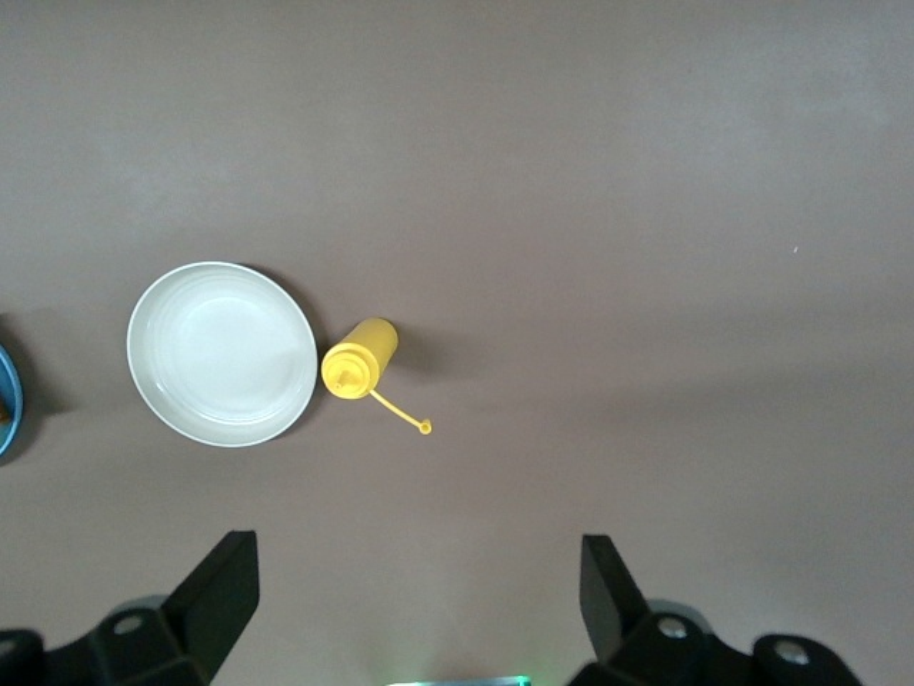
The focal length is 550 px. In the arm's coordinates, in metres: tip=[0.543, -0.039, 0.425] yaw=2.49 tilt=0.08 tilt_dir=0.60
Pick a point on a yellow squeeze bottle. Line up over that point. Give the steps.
Yellow squeeze bottle: pixel (353, 365)
Spot straight below the gripper: (456, 323)
Offset right in the image ≈ -0.078 m
Offset up in the image ≈ -0.009 m
Image right, in the arm's axes = (cos(yaw), sin(yaw)) = (cos(2.49), sin(2.49)) = (-0.795, 0.606)
Image up, in the arm's axes = (-sin(yaw), cos(yaw)) = (-0.606, -0.795)
Move = offset right * image right + offset up * image up = -0.078 * (-0.795, 0.606) + (-0.009) * (-0.606, -0.795) = (0.067, -0.040) m
Target = tip + move = (0.543, -0.039) + (0.067, -0.040) = (0.610, -0.079) m
Distance to move = sqrt(0.067^2 + (-0.040)^2) = 0.078 m
Lined up already (within 0.02 m)? 0.078 >= 0.02, so no
